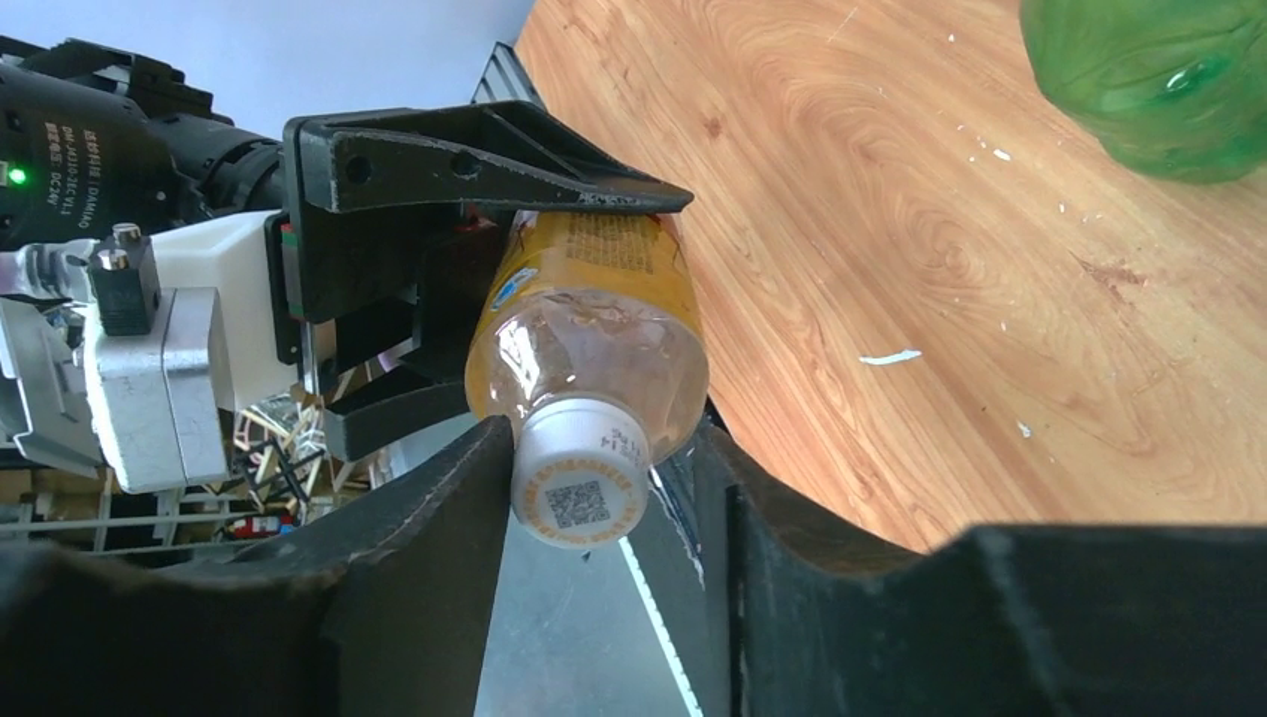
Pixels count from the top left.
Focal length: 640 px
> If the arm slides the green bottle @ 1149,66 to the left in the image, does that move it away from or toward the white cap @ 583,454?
Toward
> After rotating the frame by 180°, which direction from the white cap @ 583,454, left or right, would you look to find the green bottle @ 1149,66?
Left
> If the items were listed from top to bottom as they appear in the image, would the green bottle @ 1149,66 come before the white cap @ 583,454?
Yes
